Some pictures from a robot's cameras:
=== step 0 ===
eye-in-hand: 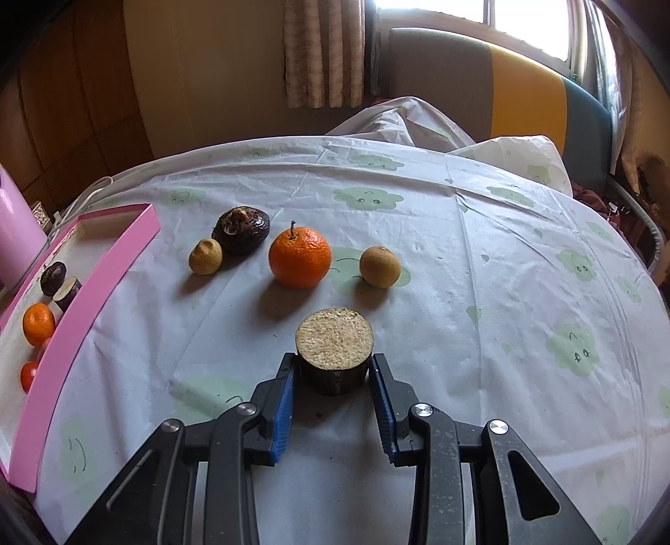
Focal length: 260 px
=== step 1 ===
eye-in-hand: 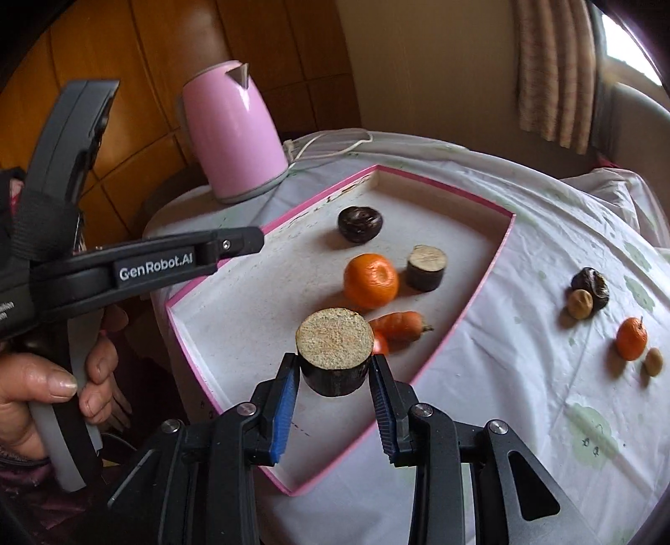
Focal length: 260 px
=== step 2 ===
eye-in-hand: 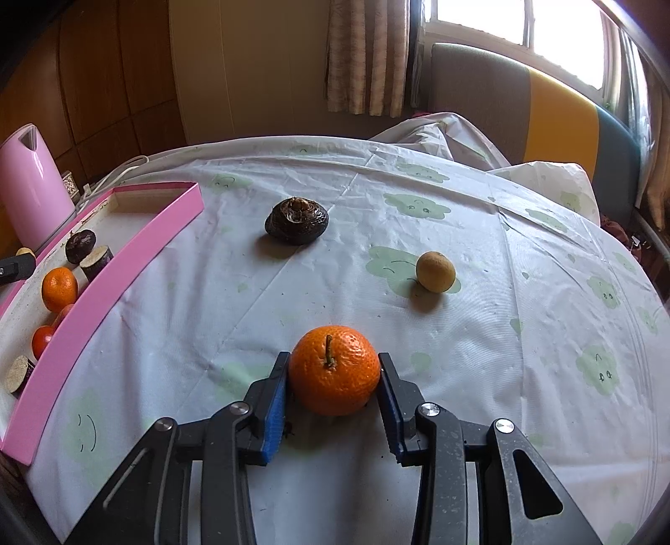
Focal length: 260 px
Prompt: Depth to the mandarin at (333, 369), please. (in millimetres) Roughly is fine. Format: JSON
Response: {"estimate_mm": 92}

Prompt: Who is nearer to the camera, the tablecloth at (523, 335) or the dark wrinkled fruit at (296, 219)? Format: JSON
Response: {"estimate": "tablecloth"}

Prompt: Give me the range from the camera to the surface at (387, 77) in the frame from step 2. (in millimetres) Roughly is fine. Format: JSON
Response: {"estimate_mm": 690}

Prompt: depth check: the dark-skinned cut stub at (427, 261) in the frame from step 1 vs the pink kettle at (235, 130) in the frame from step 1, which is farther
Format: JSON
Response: {"estimate": "pink kettle"}

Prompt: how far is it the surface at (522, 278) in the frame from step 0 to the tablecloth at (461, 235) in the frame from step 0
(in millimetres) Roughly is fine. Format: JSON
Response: {"estimate_mm": 65}

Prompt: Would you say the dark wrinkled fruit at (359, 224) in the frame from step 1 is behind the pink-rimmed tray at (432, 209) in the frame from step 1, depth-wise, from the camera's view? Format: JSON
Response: {"estimate": false}

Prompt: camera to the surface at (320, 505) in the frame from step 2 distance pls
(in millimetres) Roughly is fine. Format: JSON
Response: {"estimate_mm": 78}

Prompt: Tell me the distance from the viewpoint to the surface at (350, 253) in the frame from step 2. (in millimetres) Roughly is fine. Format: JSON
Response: {"estimate_mm": 185}

